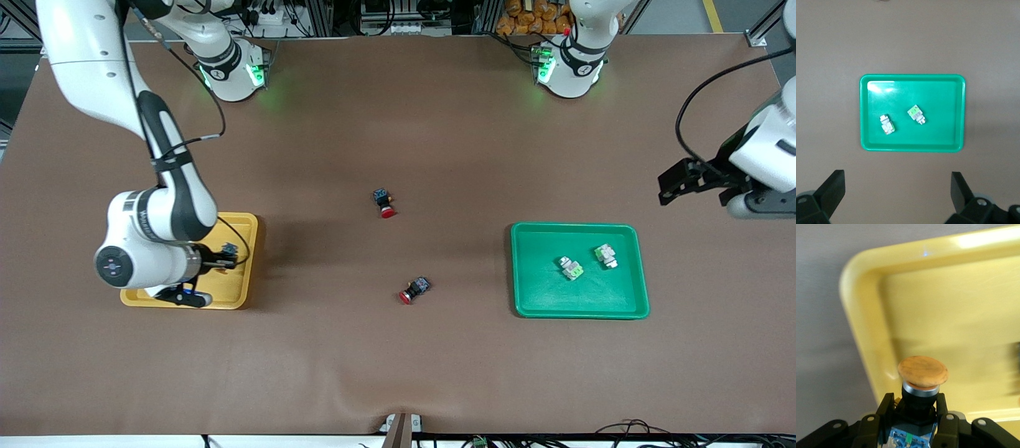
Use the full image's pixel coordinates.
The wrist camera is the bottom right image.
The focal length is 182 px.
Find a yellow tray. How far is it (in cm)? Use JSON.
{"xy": [915, 303], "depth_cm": 18.8}
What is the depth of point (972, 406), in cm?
24.6
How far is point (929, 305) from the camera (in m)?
0.188
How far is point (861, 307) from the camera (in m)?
0.169
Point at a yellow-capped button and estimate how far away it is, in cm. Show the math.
Position in the image: (922, 378)
Edge pixels: (899, 372), (948, 372)
Size in the image = 948 - 899 = 49 px
Physical size ≈ 3.7 cm
Depth = focal length * physical size / size in the image = 182 * 3.7 / 49 = 13.7 cm
